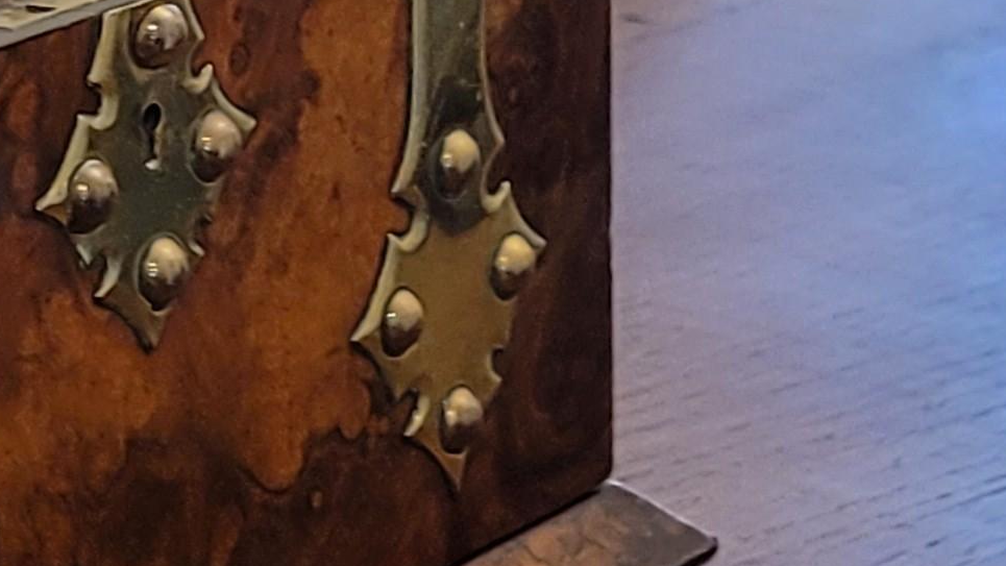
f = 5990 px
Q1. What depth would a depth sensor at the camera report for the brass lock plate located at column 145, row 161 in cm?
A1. The brass lock plate located at column 145, row 161 sits about 78cm away.

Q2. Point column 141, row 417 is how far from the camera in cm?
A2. Approximately 79cm.

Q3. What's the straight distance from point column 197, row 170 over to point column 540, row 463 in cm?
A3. I get 10cm.

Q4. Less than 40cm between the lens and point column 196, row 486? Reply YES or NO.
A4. NO.

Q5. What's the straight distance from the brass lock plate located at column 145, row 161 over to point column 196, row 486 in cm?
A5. That's roughly 5cm.

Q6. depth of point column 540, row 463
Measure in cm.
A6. The camera is 87cm from point column 540, row 463.

